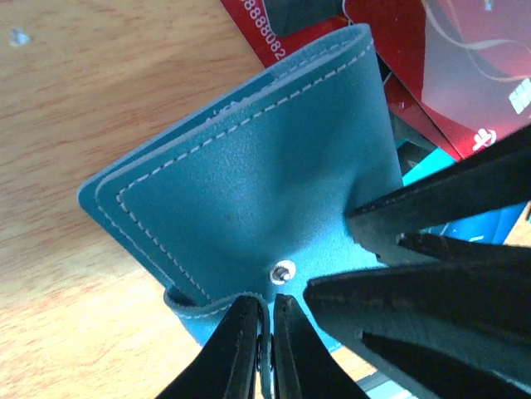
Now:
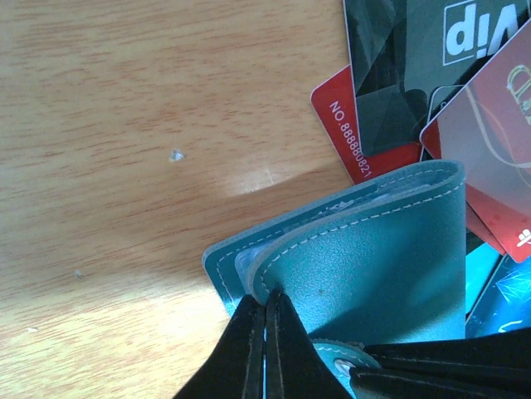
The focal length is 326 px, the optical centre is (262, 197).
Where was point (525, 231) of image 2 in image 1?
[481, 131]
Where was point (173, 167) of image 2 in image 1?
[21, 55]
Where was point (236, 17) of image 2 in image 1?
out of view
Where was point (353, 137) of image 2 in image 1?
[257, 10]
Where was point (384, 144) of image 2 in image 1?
[300, 19]
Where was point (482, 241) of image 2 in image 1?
[433, 145]
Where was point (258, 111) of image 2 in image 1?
out of view
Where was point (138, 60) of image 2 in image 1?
out of view
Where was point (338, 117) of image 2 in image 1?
out of view
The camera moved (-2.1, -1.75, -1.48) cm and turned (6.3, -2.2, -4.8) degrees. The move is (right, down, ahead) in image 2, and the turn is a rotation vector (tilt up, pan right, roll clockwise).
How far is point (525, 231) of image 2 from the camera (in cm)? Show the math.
Same point in image 1: (481, 131)
Lens distortion: small
Without the rotation = (481, 131) rotated by (-6.3, 2.2, 4.8) degrees = (500, 186)
Parallax in y = 186 − 231 = -45 px
Pixels from centre = 186 − 197 = -11 px
Depth = (focal length × move down − pixels from centre × move ahead) ÷ parallax = (326 × (-1.75) − (-11) × (-1.48)) ÷ (-45) = (-570.5 − 16.28) ÷ (-45) = -586.78 ÷ (-45) = 13.0 cm
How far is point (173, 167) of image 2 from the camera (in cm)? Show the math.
Same point in image 1: (21, 55)
Lens distortion: small
Without the rotation = (21, 55) rotated by (-6.3, 2.2, 4.8) degrees = (60, 81)
Parallax in x = 60 − 173 = -113 px
Pixels from centre = 60 − 262 = -202 px
Depth = (focal length × move right − pixels from centre × move ahead) ÷ parallax = (326 × (-2.1) − (-202) × (-1.48)) ÷ (-113) = (-684.6 − 298.96) ÷ (-113) = -983.56 ÷ (-113) = 8.7 cm
